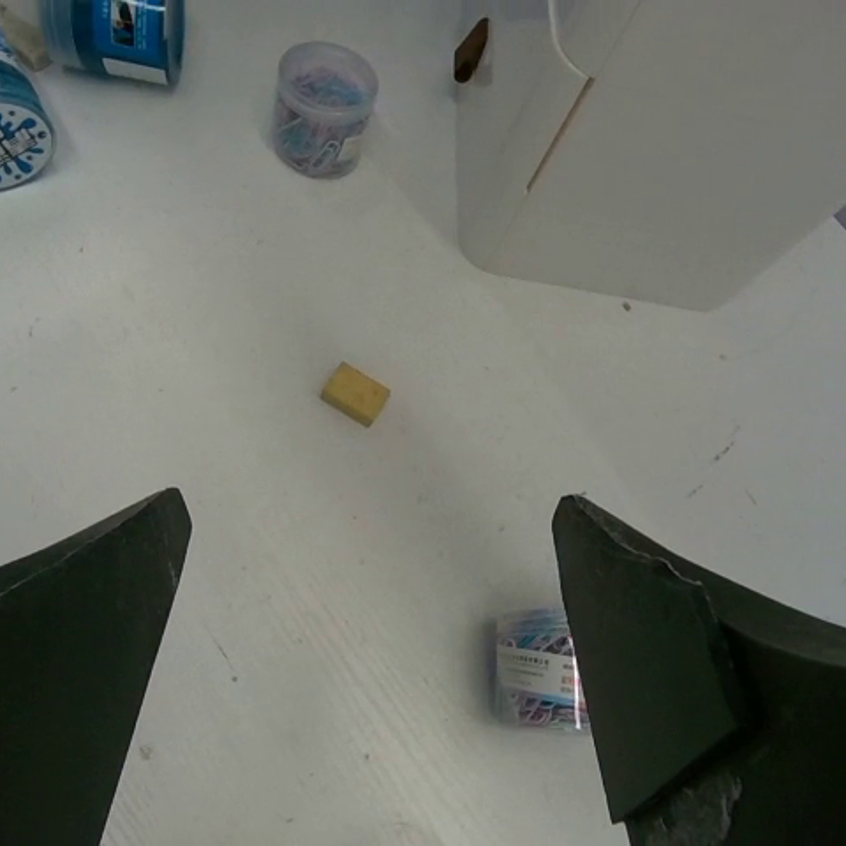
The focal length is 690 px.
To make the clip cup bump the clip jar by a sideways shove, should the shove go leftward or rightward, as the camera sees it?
rightward
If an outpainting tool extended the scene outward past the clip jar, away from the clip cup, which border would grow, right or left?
right
